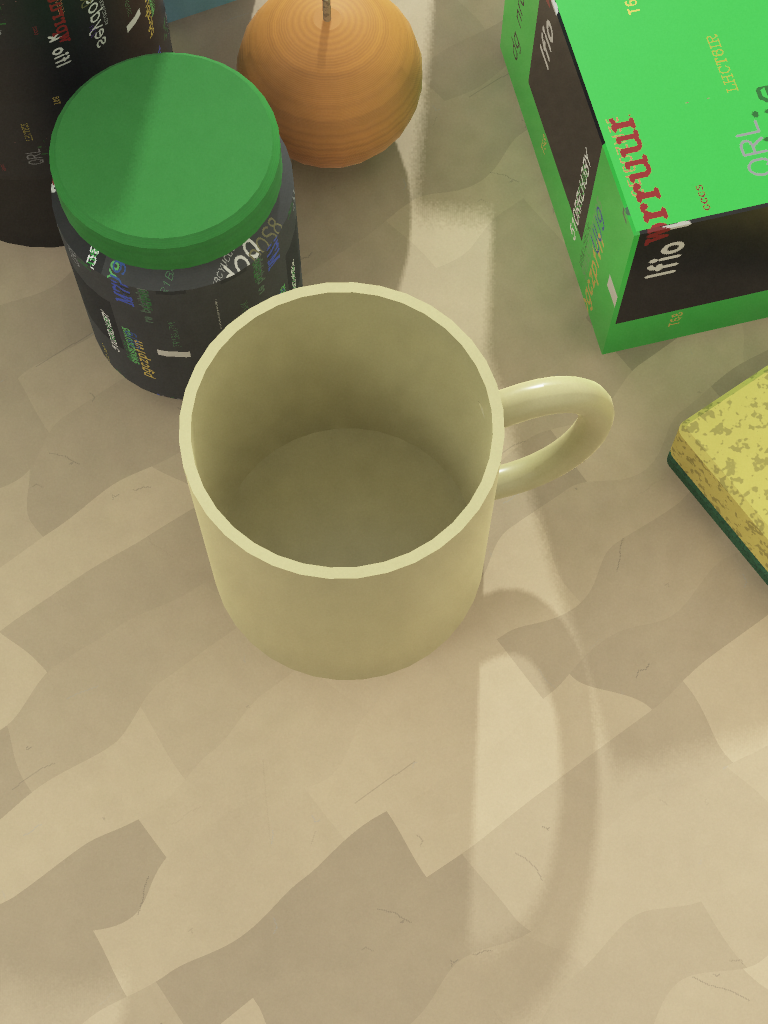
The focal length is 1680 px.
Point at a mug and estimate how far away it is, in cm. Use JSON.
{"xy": [359, 472], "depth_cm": 51.5}
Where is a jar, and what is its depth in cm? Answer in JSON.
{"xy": [172, 209], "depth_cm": 44.4}
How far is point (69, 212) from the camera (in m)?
0.448
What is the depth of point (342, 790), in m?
0.483
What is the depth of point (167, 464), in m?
0.520
